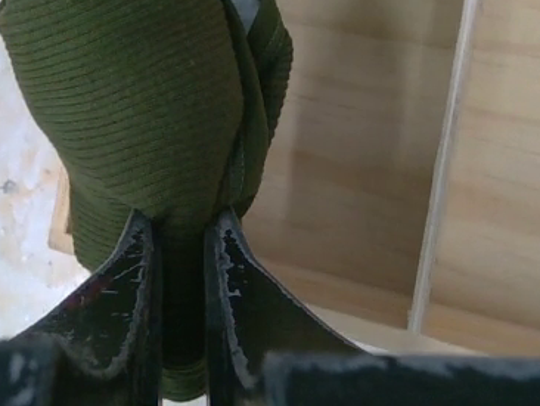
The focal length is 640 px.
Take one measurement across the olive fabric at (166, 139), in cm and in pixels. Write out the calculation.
Real size ~ 5.2 cm
Endpoints: (69, 174), (281, 99)
Apparent size = sqrt((281 - 69)**2 + (174 - 99)**2) = 225 px
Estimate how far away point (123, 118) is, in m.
0.126
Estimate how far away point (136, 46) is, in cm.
12.4
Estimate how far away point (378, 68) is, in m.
0.217
